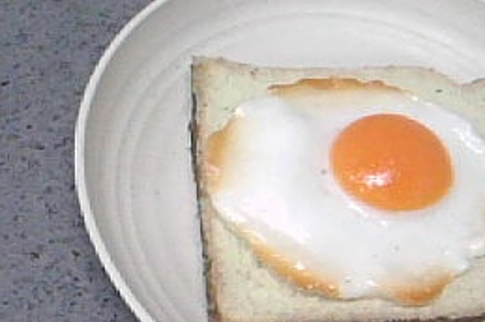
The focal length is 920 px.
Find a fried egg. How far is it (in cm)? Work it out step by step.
Location: (367, 182)
Endpoints: (271, 90), (449, 282)
Apparent span = √((449 - 271)² + (282 - 90)²) = 262 px
Real span ≈ 9.0 cm
Depth = focal length × real span / apparent span = 920 × 9.0 / 262 = 31.6 cm
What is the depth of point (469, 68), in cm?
36.1
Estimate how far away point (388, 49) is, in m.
0.369
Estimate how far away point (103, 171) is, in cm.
30.5
